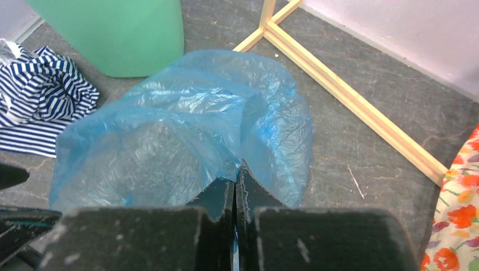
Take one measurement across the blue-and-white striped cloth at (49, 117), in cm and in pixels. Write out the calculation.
Real size ≈ 20.5 cm
Edge pixels: (49, 48), (49, 156)
Apparent size = 156 − 48 = 108 px
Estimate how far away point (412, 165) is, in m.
0.492
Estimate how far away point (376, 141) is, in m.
0.499
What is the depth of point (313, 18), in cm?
57.4
